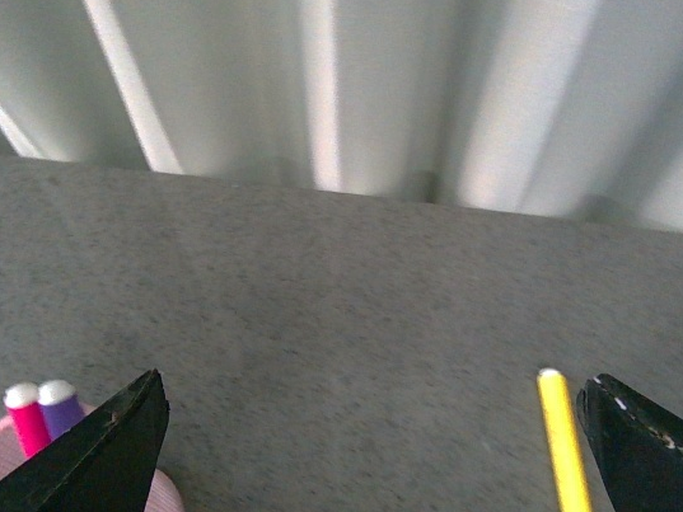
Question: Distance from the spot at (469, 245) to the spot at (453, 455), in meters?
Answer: About 0.176 m, straight-line.

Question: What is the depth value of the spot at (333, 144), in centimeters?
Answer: Roughly 41.9 cm from the viewpoint.

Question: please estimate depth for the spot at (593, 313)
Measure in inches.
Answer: Approximately 15.1 in.

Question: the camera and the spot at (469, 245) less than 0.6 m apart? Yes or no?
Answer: yes

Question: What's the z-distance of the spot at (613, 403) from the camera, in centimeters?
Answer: Roughly 9.0 cm.

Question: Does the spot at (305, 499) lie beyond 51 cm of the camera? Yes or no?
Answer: no

